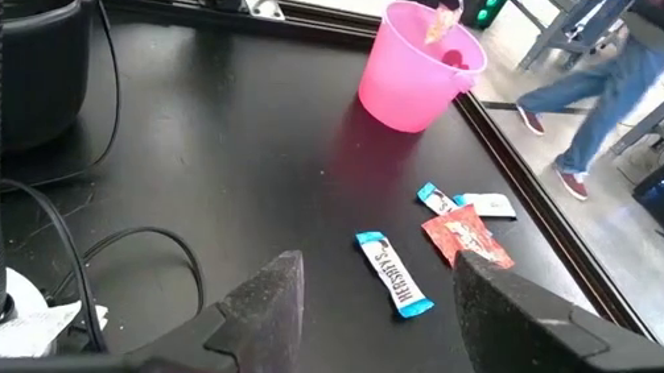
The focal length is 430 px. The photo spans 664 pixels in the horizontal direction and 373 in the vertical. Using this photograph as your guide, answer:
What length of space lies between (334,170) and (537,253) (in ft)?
0.888

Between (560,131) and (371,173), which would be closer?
(371,173)

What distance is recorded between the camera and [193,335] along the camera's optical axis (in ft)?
0.207

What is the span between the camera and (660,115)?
2.718 m

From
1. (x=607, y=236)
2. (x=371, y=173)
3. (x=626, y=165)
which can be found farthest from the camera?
(x=626, y=165)

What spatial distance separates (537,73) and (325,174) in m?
3.364

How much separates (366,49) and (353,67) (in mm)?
73

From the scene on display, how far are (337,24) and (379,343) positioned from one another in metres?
0.516

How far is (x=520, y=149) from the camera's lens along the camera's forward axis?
2.434 meters

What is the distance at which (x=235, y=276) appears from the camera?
352 mm

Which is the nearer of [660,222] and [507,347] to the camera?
[507,347]

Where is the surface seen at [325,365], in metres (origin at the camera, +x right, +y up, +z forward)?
(-0.005, -0.140, 0.330)

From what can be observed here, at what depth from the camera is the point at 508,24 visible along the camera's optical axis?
375.0cm

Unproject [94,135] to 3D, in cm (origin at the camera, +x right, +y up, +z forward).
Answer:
(-21.6, 4.7, 39.4)

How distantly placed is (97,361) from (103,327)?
0.300 m

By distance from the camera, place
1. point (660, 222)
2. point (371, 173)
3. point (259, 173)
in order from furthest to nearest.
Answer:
1. point (660, 222)
2. point (371, 173)
3. point (259, 173)

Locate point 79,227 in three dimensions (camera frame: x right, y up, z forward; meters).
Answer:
(-0.195, -0.032, 0.333)

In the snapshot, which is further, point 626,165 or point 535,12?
point 535,12

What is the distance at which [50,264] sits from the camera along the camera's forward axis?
0.306 metres

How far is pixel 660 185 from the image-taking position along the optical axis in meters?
2.508

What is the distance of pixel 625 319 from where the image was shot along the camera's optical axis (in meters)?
0.484

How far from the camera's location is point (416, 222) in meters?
0.474

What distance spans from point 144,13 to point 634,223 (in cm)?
270.6
